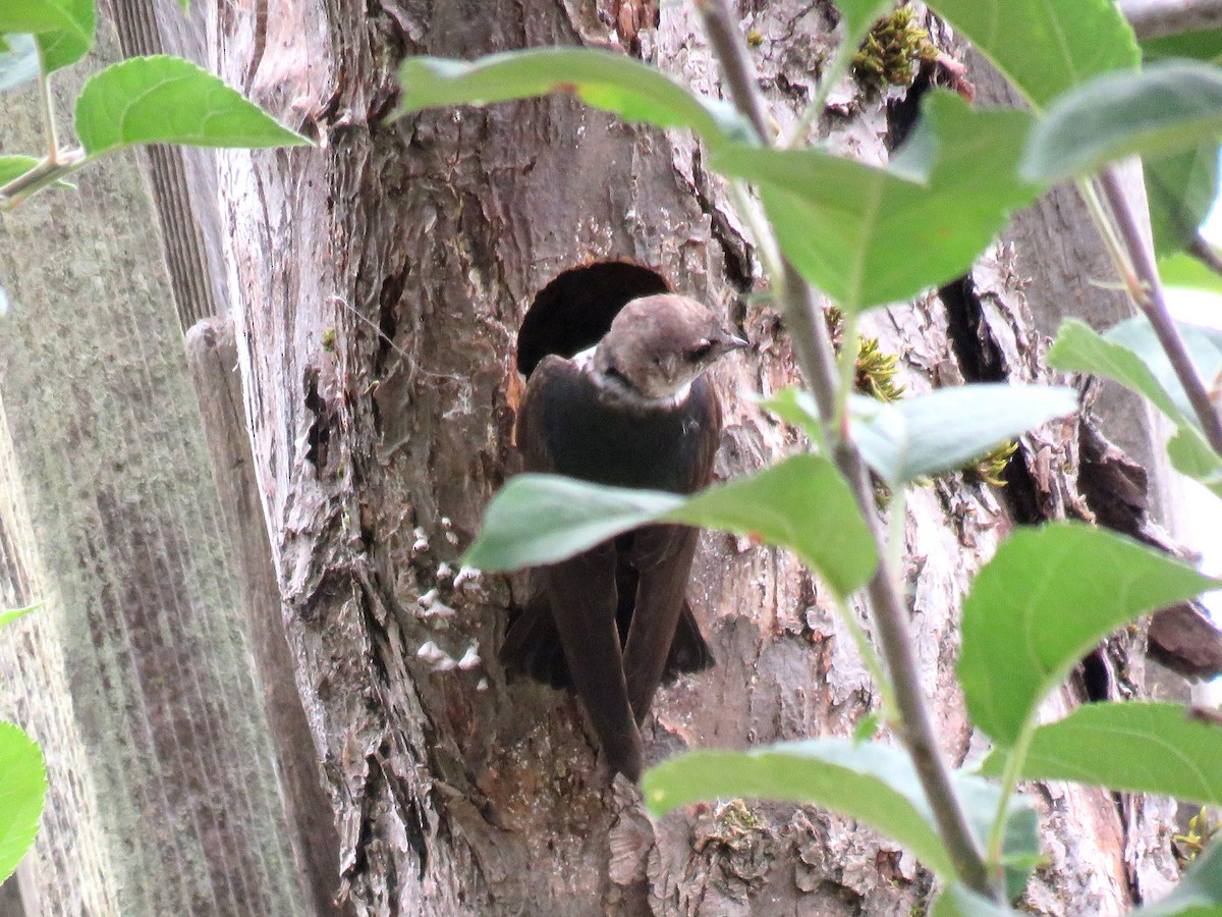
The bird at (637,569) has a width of 4.7 centimetres.
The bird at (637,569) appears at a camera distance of 47.8 centimetres.
